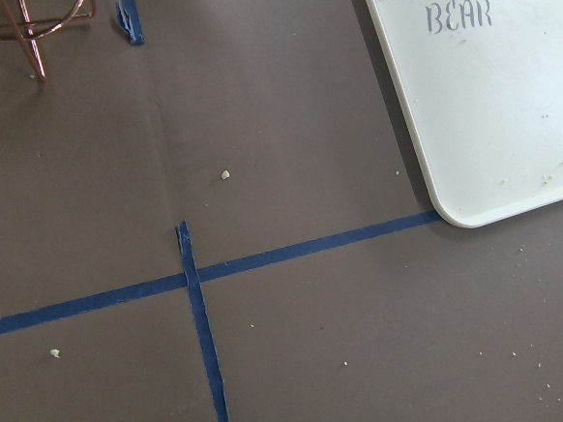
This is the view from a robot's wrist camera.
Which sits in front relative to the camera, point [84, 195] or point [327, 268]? Point [84, 195].
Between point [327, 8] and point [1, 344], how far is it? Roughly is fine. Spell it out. Thirty-five centimetres.
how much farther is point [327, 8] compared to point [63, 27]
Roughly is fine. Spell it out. Seven centimetres.
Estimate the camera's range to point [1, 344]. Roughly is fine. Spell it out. Twenty-seven centimetres.
